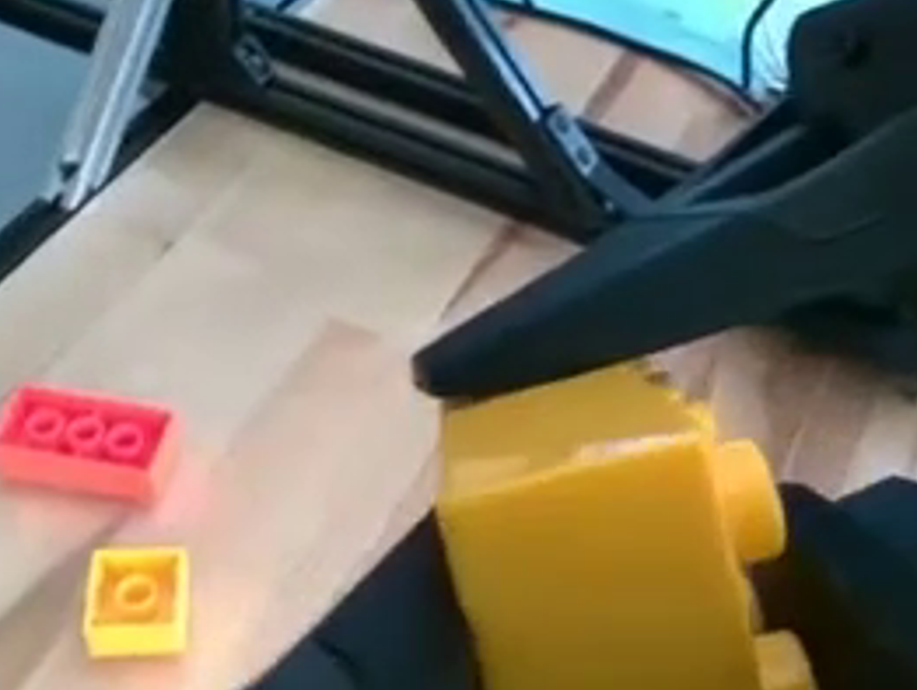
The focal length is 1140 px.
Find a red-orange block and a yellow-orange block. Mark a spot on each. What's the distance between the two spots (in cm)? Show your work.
Red-orange block: pixel (75, 443), depth ≈ 43.9 cm
Yellow-orange block: pixel (138, 572), depth ≈ 41.6 cm
Offset in the image plane ≈ 5.6 cm
Depth offset = 43.9 - 41.6 = 2.3 cm
Distance = √(offset in the image plane² + depth offset²) = √(5.6² + 2.3²) = 6.1 cm
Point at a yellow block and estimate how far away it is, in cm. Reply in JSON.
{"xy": [607, 513], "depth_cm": 8.2}
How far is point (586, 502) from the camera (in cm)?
8.2
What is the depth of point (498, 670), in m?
0.08
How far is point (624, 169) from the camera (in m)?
0.60
